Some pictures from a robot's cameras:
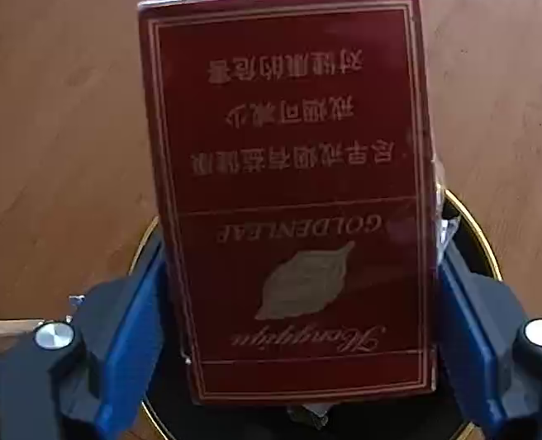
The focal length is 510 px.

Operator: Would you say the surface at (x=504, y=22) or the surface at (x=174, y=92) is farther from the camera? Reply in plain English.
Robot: The surface at (x=504, y=22) is more distant.
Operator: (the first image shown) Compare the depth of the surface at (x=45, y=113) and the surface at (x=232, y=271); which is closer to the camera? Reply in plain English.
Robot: The surface at (x=232, y=271) is nearer the lens.
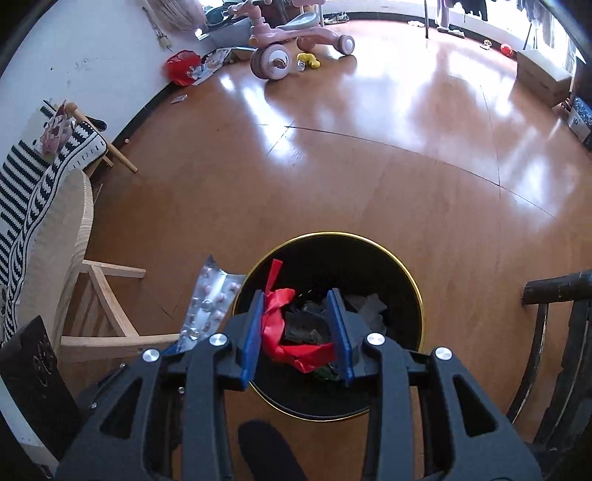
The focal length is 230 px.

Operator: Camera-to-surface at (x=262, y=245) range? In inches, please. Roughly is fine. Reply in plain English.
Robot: The surface at (x=262, y=245) sits about 25 inches away.
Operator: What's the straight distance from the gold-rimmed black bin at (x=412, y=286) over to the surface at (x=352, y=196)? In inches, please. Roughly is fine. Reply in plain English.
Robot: approx 16 inches
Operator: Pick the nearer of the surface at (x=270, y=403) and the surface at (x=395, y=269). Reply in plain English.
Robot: The surface at (x=270, y=403), by the look of it.
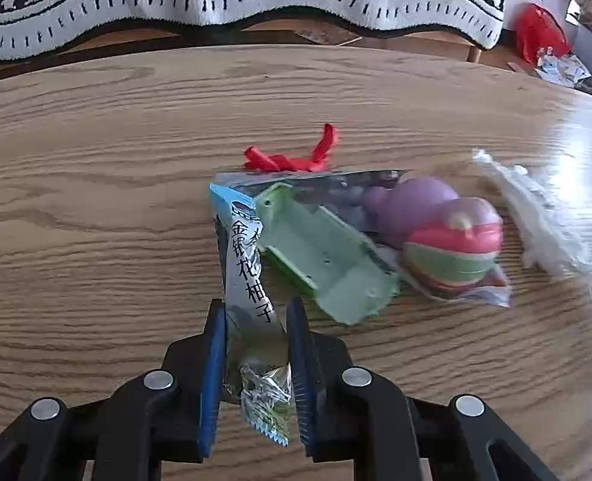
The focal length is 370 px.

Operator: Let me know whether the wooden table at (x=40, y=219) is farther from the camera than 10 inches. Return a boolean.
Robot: false
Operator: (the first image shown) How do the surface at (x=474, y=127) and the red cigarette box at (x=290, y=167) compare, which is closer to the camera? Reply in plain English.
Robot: That's the red cigarette box at (x=290, y=167).
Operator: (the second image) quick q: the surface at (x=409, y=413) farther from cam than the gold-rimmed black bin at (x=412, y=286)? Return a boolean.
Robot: false
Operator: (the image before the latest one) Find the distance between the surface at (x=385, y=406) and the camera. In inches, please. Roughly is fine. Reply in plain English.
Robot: 2 inches, roughly.
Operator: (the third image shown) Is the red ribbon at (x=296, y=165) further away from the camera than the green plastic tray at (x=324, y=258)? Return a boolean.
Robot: true
